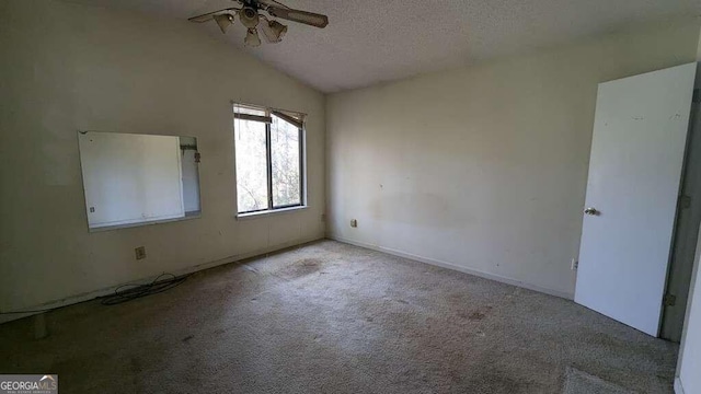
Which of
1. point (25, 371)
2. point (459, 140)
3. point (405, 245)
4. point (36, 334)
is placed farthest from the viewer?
point (405, 245)

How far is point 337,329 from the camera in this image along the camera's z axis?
2.32m

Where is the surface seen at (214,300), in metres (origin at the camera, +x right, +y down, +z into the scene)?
(-1.28, 0.97, 2.79)

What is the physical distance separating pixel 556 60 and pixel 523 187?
3.95 feet

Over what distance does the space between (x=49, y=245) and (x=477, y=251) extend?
13.5ft

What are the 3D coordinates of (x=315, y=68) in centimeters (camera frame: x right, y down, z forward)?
(-45, -167, 385)

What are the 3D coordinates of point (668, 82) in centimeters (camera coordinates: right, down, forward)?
(227, -82, 211)

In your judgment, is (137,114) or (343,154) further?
(343,154)

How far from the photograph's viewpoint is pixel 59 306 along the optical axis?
262 centimetres

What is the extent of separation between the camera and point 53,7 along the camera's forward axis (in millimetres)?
2443

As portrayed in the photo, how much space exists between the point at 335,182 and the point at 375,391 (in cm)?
339

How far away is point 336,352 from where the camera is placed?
204cm

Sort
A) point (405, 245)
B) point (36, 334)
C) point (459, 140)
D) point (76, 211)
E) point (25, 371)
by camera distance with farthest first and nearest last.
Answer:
point (405, 245)
point (459, 140)
point (76, 211)
point (36, 334)
point (25, 371)

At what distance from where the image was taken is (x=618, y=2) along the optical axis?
2.12 metres

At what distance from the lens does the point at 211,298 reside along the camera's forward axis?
2830 mm

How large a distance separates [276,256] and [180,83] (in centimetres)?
235

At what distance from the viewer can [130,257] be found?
2984 millimetres

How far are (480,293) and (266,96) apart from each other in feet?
11.4

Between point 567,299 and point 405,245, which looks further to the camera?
point 405,245

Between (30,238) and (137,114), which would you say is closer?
(30,238)

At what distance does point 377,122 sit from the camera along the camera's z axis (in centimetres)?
414

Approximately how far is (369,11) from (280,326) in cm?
276

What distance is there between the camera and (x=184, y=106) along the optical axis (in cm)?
325
